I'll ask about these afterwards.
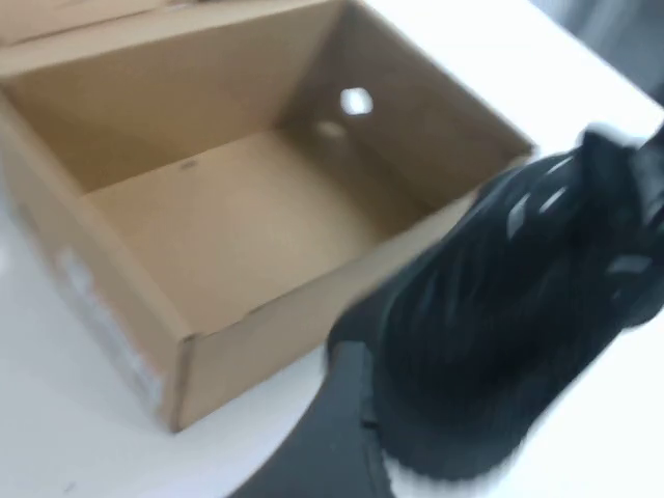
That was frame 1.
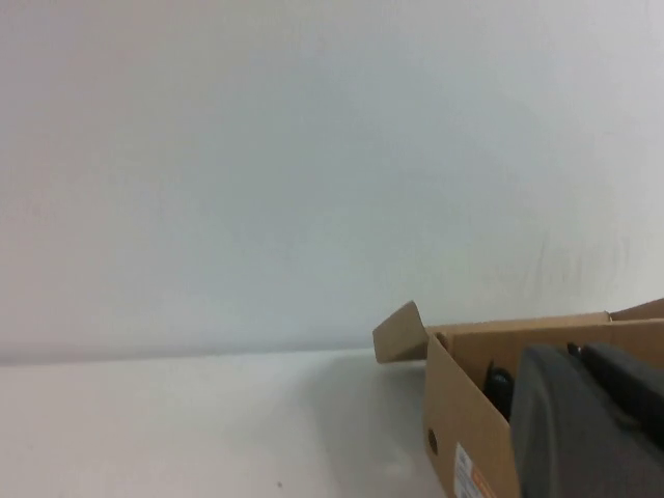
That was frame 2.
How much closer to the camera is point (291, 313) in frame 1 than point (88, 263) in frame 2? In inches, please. 16.0in
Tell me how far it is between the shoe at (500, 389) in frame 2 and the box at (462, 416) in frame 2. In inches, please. 2.0in
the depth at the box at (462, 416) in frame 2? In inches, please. 20.2in
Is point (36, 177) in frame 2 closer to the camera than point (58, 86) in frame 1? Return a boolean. false
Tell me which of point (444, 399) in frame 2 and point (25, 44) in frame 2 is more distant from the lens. point (25, 44) in frame 2
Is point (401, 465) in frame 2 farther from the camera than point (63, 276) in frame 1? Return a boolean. true
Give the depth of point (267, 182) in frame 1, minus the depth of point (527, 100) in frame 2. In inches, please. -8.4in
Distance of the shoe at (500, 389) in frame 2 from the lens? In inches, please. 21.3in
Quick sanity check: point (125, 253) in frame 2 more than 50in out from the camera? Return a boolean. false
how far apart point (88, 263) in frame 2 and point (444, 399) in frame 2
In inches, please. 18.3in
